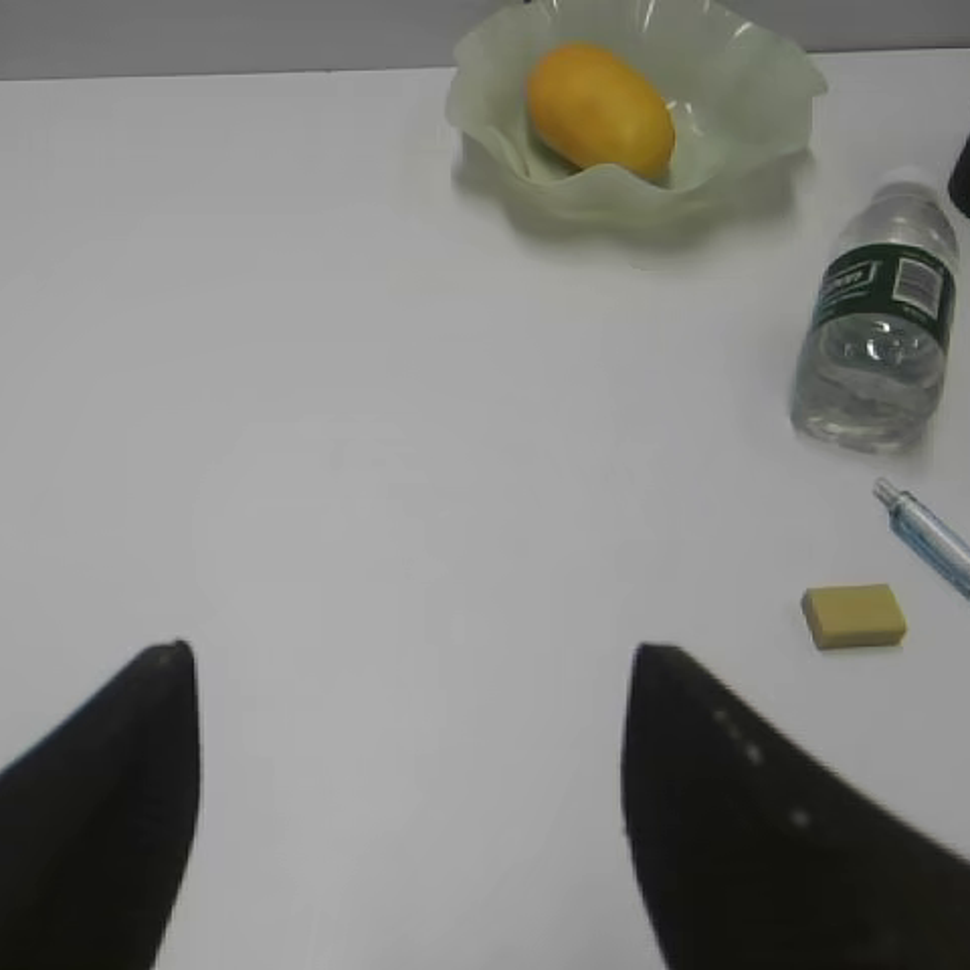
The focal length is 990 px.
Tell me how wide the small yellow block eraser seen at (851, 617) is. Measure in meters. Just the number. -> 0.02
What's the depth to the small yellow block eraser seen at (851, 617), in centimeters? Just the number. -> 38
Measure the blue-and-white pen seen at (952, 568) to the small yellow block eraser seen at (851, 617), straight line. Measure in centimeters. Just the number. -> 6
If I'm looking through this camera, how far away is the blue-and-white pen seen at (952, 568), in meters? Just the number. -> 0.40
